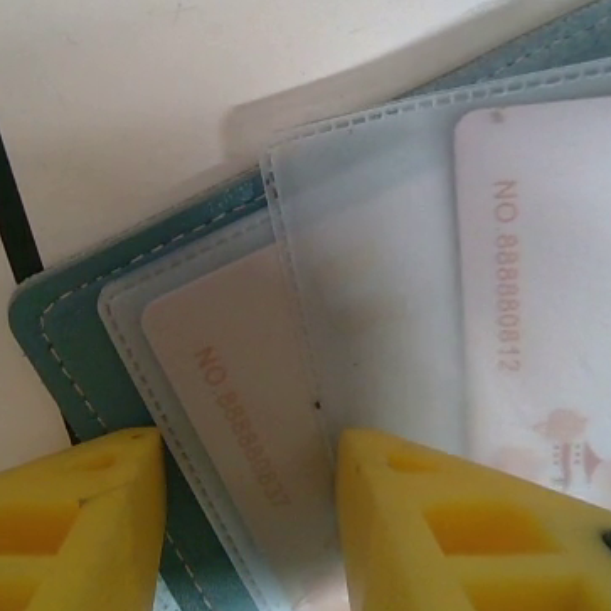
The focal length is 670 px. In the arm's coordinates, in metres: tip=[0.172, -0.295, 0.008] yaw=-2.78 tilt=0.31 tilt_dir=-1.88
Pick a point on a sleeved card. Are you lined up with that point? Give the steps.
Sleeved card: pixel (231, 382)
Where the gripper would land: (252, 458)
Gap right in the picture ≈ -0.004 m
Gap up in the picture ≈ 0.013 m
Picture right, in the arm's axes = (cos(yaw), sin(yaw)) = (cos(-2.78), sin(-2.78)) = (-0.935, -0.354)
Picture up, in the arm's axes = (-sin(yaw), cos(yaw)) = (0.354, -0.935)
Move = gap right · picture right + gap up · picture up = -0.004 · (-0.935, -0.354) + 0.013 · (0.354, -0.935) = (0.008, -0.011) m
Target = tip + move = (0.172, -0.295) + (0.008, -0.011) = (0.180, -0.306) m
Length of the move = √(0.008² + (-0.011)²) = 0.014 m
Lined up (within 0.02 m)? 0.014 < 0.02, so yes
